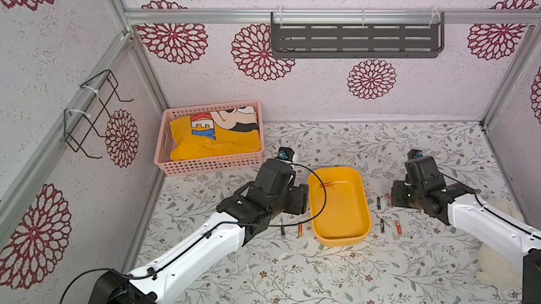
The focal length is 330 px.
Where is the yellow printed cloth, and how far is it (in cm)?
(234, 128), 113.1 cm
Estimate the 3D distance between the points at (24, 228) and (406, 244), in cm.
88.1
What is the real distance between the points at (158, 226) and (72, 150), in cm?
34.5
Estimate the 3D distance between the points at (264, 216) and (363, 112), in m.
0.772
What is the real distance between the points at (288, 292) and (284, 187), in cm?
35.3
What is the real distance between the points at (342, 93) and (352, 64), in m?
0.123
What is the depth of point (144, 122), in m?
1.092
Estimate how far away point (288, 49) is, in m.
1.058
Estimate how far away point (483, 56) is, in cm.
109.0
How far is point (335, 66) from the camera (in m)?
1.110
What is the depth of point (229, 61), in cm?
108.3
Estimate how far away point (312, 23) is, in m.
0.953
